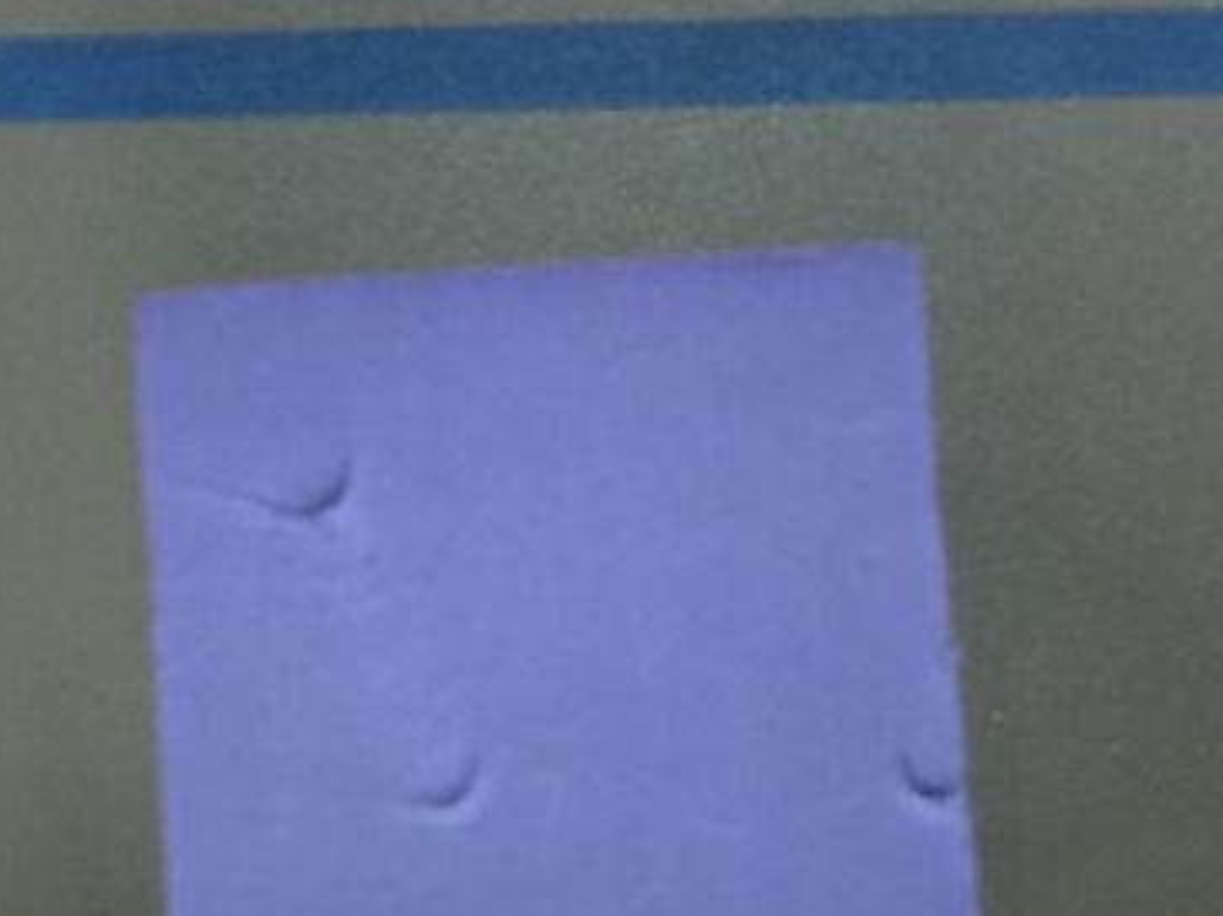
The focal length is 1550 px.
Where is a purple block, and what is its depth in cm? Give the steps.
Position in the image: (554, 651)
Edge pixels: (159, 683), (950, 633)
Size in the image = sqrt((950 - 159)^2 + (683 - 633)^2) = 793 px
Physical size: about 5.9 cm
Depth = focal length * physical size / size in the image = 1550 * 5.9 / 793 = 11.5 cm
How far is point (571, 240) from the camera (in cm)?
17.7
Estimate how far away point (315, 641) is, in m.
0.116
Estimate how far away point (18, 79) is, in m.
0.178
